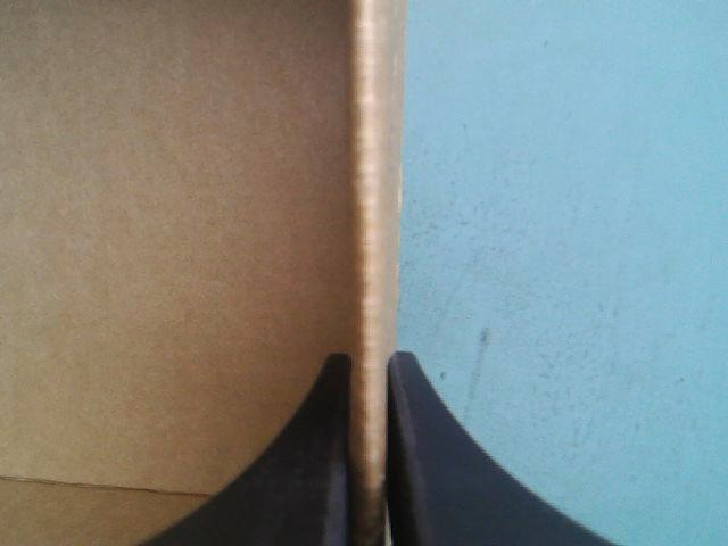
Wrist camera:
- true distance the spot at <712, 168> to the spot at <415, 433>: 39.8 centimeters
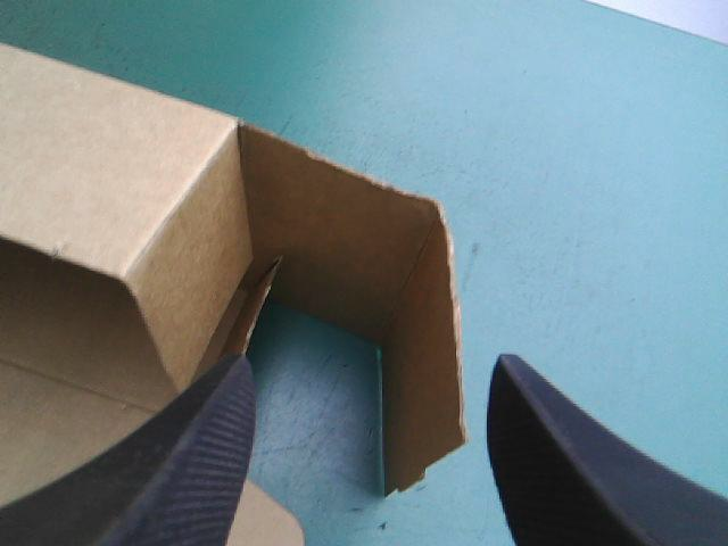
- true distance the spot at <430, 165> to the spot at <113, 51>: 30.0 centimeters
